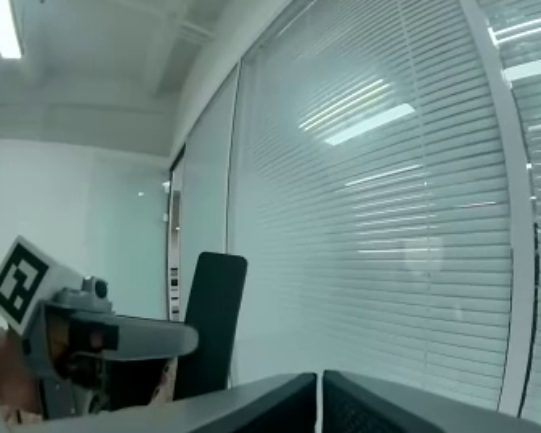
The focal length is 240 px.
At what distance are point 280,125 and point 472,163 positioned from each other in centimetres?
69.9

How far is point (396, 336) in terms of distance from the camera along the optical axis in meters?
0.421

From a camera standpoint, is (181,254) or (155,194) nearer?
(181,254)

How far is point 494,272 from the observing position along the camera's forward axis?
28.4 cm

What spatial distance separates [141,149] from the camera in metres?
3.001

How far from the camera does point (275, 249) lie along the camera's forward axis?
0.847 metres

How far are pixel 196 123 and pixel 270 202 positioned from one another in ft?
4.960

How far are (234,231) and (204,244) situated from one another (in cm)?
44.8

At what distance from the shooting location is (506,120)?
276 millimetres

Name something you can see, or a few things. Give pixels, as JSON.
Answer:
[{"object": "handset", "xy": [212, 311]}]

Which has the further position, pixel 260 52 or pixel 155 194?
pixel 155 194

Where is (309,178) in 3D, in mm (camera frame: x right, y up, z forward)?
(114, 116, 735)

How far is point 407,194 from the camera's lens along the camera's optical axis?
1.486 ft

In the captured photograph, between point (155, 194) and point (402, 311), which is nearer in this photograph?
point (402, 311)

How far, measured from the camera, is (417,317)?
39.1 centimetres

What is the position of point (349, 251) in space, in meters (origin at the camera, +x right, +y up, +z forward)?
(0.191, -0.082, 0.567)

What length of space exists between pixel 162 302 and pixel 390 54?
3.143 meters

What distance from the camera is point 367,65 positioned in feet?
1.940
